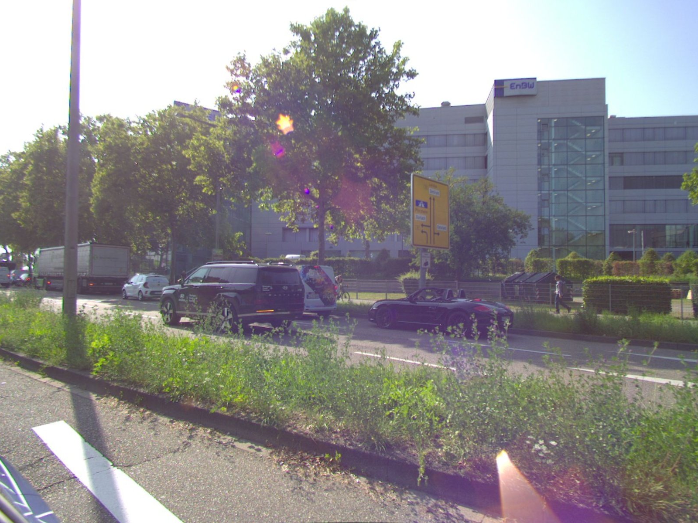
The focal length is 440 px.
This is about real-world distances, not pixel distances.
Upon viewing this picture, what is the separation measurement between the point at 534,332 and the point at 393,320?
12.6 ft

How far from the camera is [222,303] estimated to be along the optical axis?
7.28m

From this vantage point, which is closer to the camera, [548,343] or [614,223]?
[548,343]

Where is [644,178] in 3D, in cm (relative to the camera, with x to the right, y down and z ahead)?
(4573, -1254, 6665)

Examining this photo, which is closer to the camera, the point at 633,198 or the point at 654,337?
the point at 654,337

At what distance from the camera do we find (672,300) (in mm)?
17781

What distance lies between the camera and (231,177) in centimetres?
2023

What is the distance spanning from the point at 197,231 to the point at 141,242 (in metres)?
14.4

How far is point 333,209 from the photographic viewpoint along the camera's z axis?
21.4m

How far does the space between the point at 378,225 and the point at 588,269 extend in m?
24.8

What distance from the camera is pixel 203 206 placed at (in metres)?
34.9

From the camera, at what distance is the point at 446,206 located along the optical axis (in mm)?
17621

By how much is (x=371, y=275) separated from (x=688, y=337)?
31.7 metres

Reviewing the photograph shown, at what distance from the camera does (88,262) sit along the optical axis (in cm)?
2957

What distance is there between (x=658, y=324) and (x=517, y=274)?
2221 centimetres

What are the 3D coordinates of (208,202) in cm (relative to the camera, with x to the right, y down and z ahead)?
(-1065, -434, 3308)

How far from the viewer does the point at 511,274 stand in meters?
39.2

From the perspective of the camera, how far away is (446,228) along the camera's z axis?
1754cm

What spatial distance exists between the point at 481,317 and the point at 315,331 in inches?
172

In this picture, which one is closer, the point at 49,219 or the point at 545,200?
the point at 49,219

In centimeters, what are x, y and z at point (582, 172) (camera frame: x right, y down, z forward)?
(3575, -1322, 6612)

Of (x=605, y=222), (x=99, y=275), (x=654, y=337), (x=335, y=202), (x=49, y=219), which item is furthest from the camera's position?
(x=605, y=222)

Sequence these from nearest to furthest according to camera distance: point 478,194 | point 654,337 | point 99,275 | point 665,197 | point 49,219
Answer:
point 654,337
point 99,275
point 478,194
point 49,219
point 665,197
